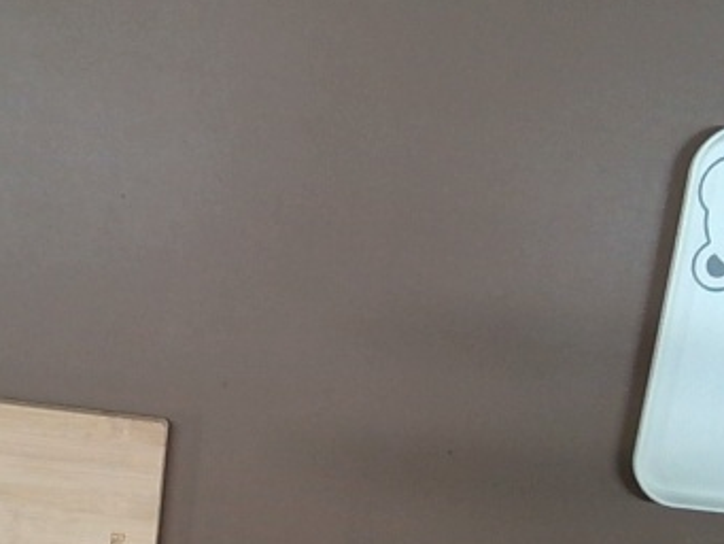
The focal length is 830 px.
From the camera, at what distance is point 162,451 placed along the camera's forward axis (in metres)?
0.55

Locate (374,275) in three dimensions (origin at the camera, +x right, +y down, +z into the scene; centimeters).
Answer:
(0.8, 0.3, 57.6)

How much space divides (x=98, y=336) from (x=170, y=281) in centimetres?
6.4

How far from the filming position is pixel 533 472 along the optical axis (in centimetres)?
59.4

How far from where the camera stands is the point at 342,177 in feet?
1.87

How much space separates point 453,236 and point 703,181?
0.17 m

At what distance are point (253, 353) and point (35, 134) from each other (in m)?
0.21

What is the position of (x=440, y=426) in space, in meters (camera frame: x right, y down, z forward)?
(0.055, 0.110, 0.585)

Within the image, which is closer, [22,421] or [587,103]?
[22,421]

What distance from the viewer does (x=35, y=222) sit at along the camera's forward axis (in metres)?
0.55

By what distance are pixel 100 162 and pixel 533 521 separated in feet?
1.30

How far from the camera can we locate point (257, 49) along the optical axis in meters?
0.56

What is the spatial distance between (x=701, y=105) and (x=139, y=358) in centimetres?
41.9

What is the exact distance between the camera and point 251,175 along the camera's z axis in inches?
22.23

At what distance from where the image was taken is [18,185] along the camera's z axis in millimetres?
548

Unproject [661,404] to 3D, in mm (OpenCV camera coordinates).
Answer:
(209, 95, 596)

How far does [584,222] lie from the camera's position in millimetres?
589

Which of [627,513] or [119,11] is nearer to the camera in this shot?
[119,11]

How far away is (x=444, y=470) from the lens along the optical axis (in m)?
0.59

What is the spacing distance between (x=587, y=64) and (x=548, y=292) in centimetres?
15.2
